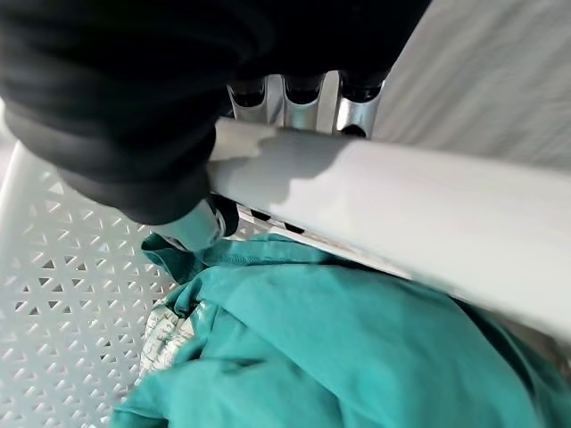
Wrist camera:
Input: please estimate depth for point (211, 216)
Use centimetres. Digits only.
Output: 9.6
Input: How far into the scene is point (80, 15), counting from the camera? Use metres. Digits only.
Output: 0.035
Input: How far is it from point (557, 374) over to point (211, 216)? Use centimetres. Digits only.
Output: 12.4
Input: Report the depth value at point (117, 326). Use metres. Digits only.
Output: 0.204
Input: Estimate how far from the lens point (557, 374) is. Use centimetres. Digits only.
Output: 8.8
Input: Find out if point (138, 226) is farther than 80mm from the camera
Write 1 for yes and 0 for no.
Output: 1
